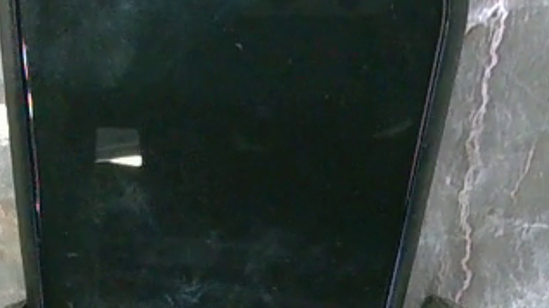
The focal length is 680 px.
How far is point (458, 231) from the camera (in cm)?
14.0
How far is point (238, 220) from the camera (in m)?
0.13
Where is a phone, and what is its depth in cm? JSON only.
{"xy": [229, 71], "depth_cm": 11.4}
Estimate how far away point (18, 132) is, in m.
0.12
